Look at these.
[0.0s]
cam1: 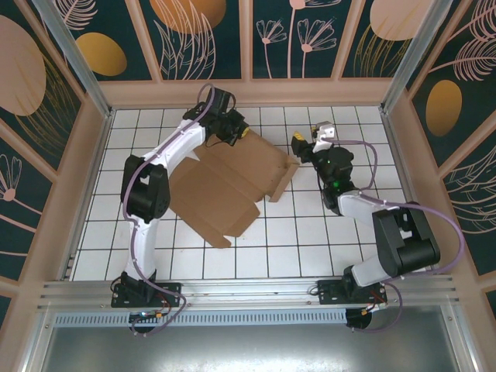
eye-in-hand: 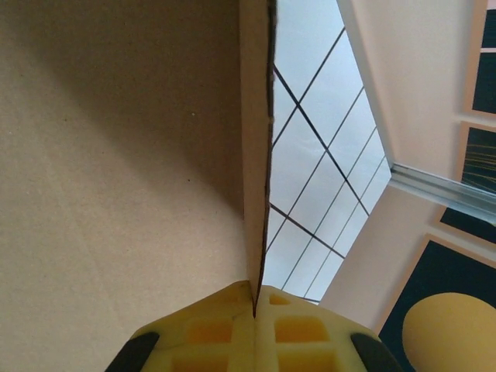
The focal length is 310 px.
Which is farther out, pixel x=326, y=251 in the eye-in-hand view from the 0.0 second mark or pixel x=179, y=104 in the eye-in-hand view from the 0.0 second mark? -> pixel x=326, y=251 in the eye-in-hand view from the 0.0 second mark
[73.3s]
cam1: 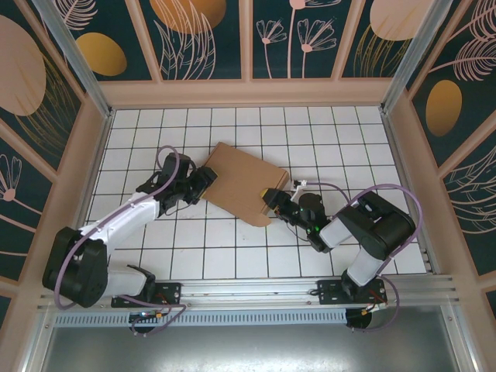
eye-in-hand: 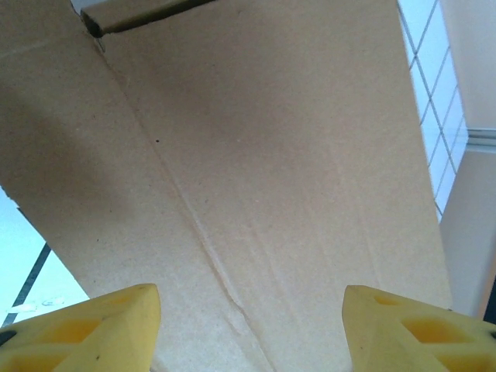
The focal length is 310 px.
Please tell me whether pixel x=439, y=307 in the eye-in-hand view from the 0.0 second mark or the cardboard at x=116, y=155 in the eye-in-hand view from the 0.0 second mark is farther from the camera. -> pixel x=439, y=307 in the eye-in-hand view from the 0.0 second mark
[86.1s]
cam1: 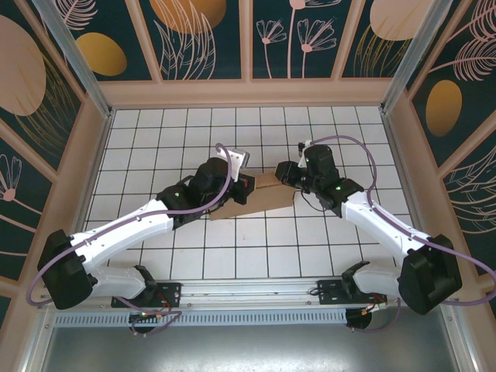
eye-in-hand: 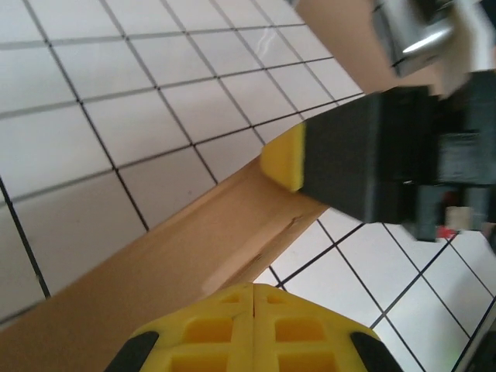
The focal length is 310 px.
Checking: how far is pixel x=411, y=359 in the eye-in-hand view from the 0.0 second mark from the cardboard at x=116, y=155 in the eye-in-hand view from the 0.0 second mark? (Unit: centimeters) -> approx. 63.5 cm
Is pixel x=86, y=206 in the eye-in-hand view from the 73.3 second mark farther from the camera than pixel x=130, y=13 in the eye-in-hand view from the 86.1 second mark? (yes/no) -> no
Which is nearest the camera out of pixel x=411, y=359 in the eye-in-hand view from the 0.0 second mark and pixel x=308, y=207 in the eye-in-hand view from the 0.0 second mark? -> pixel x=308, y=207 in the eye-in-hand view from the 0.0 second mark
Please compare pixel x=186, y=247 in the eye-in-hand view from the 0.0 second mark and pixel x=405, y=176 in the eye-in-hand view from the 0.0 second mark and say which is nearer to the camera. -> pixel x=186, y=247 in the eye-in-hand view from the 0.0 second mark
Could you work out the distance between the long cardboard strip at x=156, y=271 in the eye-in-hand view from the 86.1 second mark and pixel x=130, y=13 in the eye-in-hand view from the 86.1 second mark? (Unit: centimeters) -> approx. 46.4 cm
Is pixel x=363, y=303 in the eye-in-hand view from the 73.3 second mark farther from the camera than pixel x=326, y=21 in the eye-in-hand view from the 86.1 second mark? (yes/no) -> no
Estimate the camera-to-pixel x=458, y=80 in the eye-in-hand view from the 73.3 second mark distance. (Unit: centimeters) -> approx. 59.1 cm
